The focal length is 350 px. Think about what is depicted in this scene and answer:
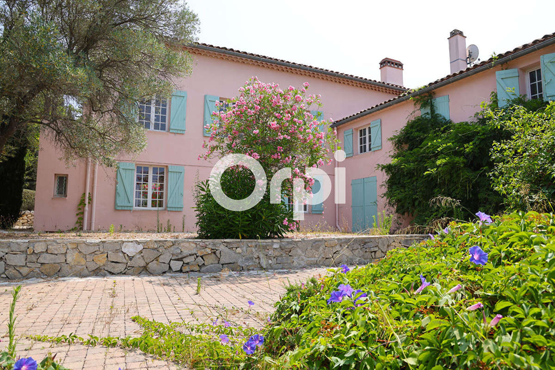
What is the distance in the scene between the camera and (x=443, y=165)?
8922 mm

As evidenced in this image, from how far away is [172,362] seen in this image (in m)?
2.26

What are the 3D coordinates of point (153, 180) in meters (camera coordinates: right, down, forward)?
(-4.06, -0.16, 11.41)

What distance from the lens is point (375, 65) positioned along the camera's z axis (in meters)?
16.4

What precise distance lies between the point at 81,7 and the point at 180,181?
5598 mm

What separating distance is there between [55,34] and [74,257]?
431cm

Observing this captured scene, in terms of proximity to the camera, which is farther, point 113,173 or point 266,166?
point 113,173

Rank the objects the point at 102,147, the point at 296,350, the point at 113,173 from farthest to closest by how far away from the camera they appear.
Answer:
1. the point at 113,173
2. the point at 102,147
3. the point at 296,350

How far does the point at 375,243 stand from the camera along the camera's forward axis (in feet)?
25.1

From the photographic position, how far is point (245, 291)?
4625mm

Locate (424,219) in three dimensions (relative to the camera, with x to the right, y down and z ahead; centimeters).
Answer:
(405, 95, 960)

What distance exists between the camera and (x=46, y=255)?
5.55 meters

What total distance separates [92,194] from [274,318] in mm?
10156

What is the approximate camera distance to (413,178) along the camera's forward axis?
10.2 metres

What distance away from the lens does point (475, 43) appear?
13.5m

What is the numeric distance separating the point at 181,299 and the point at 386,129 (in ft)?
32.6

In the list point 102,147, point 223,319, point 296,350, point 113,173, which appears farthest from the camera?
point 113,173

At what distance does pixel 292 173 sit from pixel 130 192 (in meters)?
5.89

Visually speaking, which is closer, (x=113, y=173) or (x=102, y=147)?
(x=102, y=147)

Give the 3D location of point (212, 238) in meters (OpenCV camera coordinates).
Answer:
(-1.29, 1.07, 6.93)

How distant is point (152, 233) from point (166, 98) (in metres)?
3.56

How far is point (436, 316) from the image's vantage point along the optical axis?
118cm

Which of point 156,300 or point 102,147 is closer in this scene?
point 156,300
